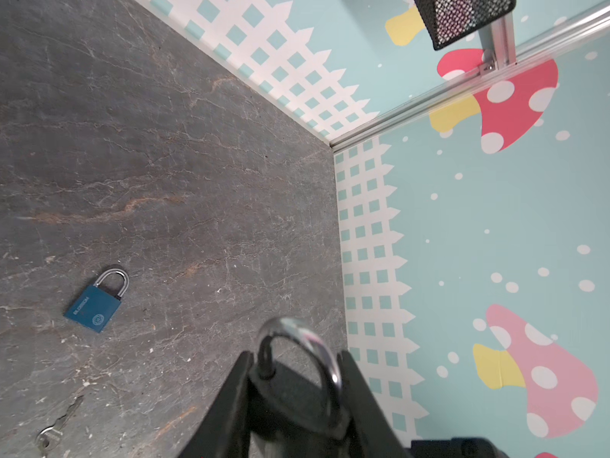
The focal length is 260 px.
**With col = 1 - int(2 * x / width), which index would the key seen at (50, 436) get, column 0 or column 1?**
column 1

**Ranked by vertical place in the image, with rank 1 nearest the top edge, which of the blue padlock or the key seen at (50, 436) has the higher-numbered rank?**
the key

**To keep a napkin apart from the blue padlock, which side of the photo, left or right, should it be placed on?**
right

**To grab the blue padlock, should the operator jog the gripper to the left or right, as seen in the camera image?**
left

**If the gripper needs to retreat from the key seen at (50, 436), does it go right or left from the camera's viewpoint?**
right

